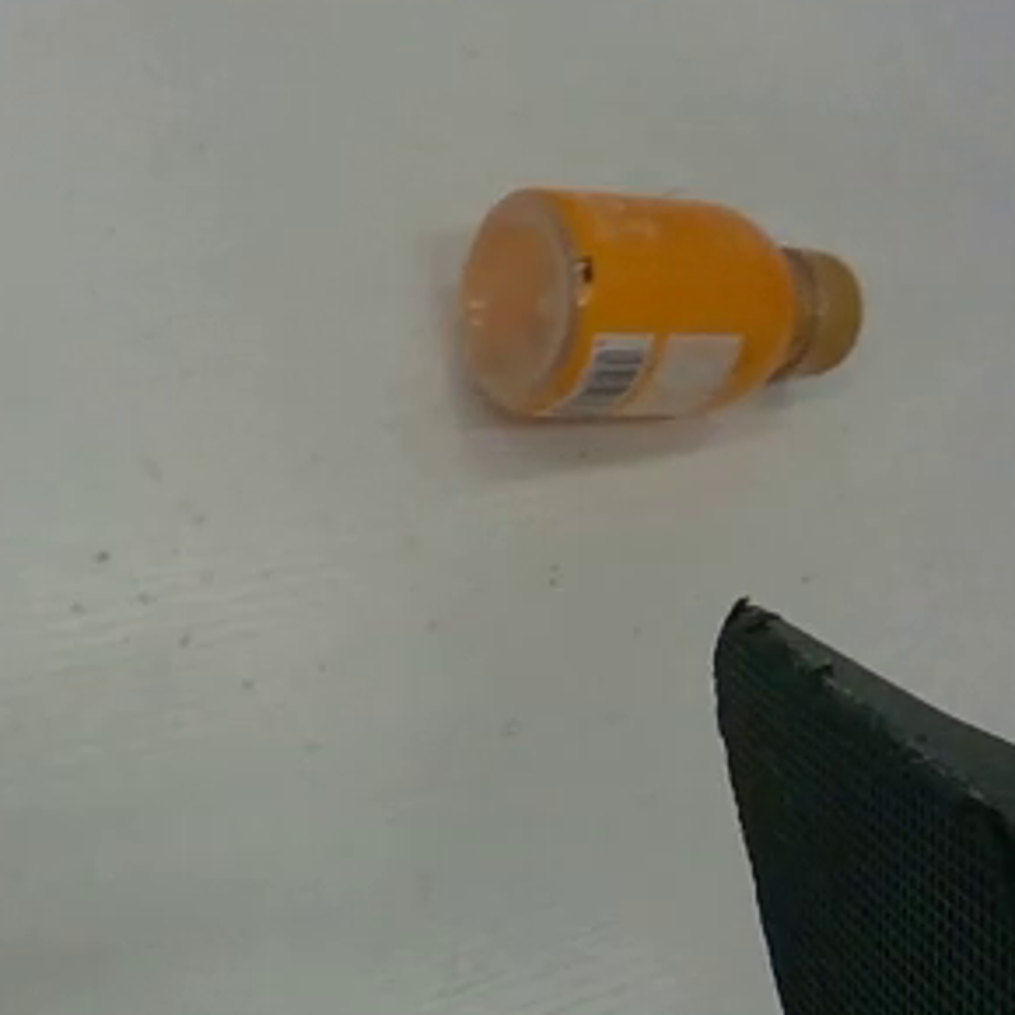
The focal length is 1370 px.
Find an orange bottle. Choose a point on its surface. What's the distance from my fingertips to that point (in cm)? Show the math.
Where the fingertips would meet: at (286, 716), depth ≈ 14.8 cm
Orange bottle: at (607, 302), depth ≈ 35.8 cm
Forward = object depth - fingertip depth = 35.8 - 14.8 = 21.0 cm
Right of the fingertips ≈ 7.2 cm
Down from the fingertips ≈ -7.4 cm
Distance = sqrt(forward^2 + right^2 + down^2) = sqrt(21.0^2 + 7.2^2 + (-7.4)^2) = 23.4 cm
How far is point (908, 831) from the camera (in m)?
0.098
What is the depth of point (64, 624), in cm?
36.1
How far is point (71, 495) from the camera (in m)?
0.373
